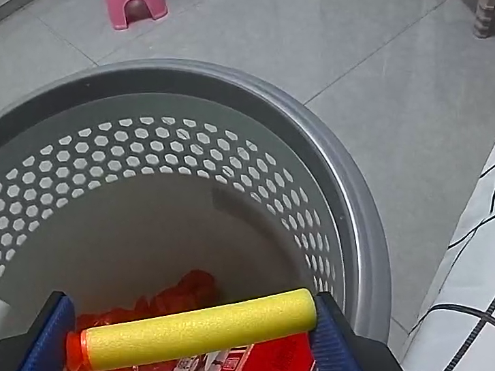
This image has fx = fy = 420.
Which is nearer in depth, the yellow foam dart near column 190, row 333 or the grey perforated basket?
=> yellow foam dart
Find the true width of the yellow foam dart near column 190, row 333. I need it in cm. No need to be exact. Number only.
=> 1
